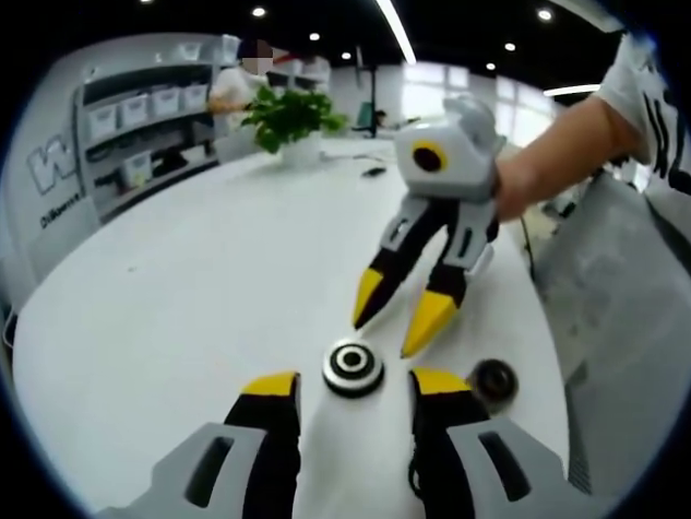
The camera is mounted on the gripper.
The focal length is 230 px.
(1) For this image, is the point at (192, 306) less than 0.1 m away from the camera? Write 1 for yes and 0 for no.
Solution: 0
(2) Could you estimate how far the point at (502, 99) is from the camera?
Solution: The depth is 2.983 m.
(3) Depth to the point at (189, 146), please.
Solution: Estimated at 1.921 m.
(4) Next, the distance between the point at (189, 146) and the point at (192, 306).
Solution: Around 2.660 m, point to point.
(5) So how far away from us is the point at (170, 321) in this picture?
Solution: Around 0.191 m.
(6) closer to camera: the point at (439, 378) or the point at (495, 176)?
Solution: The nearer one is the point at (439, 378).
